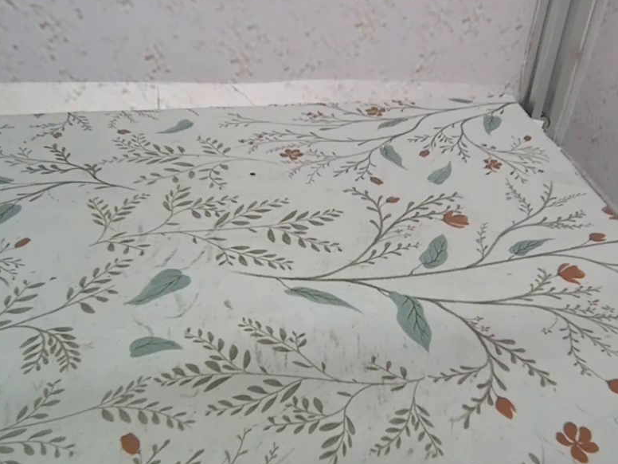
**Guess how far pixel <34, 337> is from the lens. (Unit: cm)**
Roughly 26.4 centimetres from the viewpoint.

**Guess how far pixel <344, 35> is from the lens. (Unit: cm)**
Roughly 47.7 centimetres from the viewpoint.

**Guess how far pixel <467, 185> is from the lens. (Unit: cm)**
Roughly 36.5 centimetres from the viewpoint.

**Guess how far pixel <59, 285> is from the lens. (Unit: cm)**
Roughly 29.2 centimetres from the viewpoint.

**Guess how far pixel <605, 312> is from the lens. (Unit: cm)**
Roughly 26.8 centimetres from the viewpoint.

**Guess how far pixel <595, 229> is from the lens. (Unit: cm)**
Roughly 32.5 centimetres from the viewpoint.

